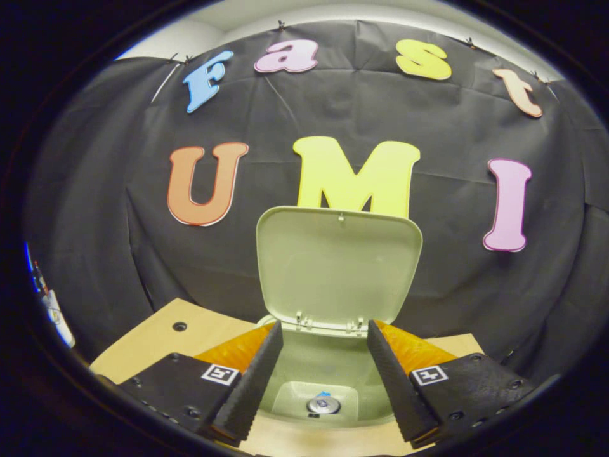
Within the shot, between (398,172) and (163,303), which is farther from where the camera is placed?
(163,303)

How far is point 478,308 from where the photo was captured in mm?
423

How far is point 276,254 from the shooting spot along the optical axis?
23.6 cm

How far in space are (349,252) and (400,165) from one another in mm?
381

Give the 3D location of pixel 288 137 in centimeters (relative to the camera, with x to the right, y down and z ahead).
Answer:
(-5.3, -29.4, 52.6)

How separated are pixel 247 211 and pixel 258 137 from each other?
0.840ft

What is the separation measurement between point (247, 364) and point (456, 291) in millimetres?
613

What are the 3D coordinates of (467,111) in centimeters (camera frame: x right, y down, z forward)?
(45.7, -40.5, 34.4)

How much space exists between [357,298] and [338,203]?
0.336 metres

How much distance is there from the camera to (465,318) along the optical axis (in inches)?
17.53

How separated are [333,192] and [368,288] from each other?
350 mm

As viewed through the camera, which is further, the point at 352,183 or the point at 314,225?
the point at 352,183

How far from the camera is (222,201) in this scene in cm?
59.0

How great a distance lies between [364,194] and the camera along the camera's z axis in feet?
1.649

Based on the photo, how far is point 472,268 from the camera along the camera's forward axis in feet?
1.361

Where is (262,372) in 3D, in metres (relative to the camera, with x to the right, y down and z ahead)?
(-0.028, 0.091, 0.085)

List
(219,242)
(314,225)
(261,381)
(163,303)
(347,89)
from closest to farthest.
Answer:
1. (261,381)
2. (314,225)
3. (347,89)
4. (219,242)
5. (163,303)

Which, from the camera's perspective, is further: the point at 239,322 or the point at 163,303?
the point at 163,303

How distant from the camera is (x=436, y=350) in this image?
7.9 centimetres

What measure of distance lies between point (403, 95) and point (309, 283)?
1.977 ft

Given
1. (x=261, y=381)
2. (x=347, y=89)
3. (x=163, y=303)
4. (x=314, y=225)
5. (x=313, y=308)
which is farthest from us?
(x=163, y=303)

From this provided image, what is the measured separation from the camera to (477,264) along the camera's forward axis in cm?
40.7

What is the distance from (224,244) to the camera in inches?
24.13
